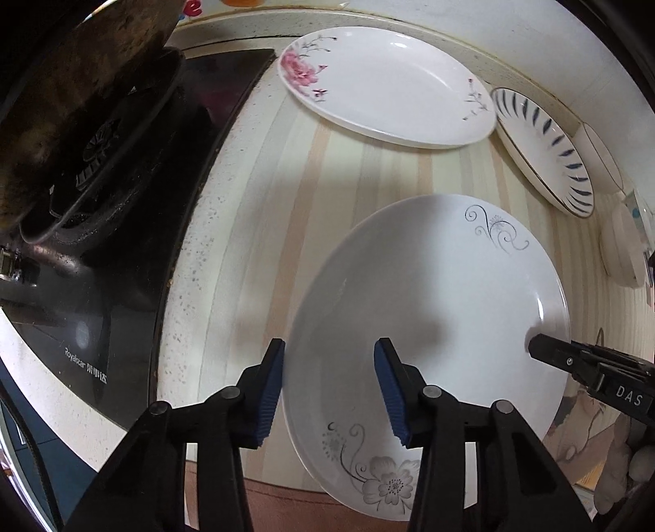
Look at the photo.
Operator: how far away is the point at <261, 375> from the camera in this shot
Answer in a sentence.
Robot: The point at <261, 375> is at a depth of 3.4 inches.
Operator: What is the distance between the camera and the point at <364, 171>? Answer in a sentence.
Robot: Measured from the camera, the point at <364, 171> is 7.9 inches away.
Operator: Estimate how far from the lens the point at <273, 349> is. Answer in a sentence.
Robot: From where the picture was taken, the point at <273, 349> is about 4.0 inches away.
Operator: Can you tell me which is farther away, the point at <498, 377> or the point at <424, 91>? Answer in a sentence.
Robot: Measured from the camera, the farther of the point at <498, 377> and the point at <424, 91> is the point at <424, 91>.
